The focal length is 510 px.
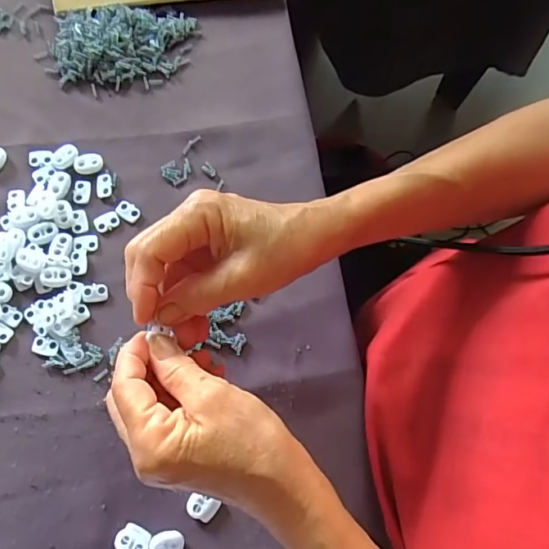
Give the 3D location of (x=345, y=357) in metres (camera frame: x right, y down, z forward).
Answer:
(0.049, 0.061, 0.372)

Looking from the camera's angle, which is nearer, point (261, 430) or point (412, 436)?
point (261, 430)

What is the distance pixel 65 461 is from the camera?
0.333 meters

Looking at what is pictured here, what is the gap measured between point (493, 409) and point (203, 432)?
164mm

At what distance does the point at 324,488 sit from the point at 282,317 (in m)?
0.146

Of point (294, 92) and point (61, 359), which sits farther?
point (294, 92)

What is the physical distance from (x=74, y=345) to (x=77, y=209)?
10.5 cm

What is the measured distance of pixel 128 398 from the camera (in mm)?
245

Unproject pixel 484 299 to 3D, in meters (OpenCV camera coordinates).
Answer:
(0.131, 0.016, 0.339)

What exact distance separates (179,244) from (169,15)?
26.8cm

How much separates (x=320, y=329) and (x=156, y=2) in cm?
31.2

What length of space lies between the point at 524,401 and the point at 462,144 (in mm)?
159

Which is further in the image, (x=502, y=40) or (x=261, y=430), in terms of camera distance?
(x=502, y=40)

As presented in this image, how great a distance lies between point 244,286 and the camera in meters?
0.270

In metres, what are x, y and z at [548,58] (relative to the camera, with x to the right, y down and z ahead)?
(0.529, -0.422, 1.066)

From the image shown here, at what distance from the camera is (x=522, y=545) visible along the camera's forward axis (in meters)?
0.241

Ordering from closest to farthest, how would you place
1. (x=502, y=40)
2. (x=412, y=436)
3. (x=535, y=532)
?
(x=535, y=532), (x=412, y=436), (x=502, y=40)

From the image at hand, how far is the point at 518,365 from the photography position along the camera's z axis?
29.2cm

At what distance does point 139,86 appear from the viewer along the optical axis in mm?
415

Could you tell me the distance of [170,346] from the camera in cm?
28.0

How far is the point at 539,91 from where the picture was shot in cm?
116.2

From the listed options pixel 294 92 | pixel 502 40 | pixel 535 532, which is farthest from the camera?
pixel 502 40

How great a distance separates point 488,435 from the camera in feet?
0.949
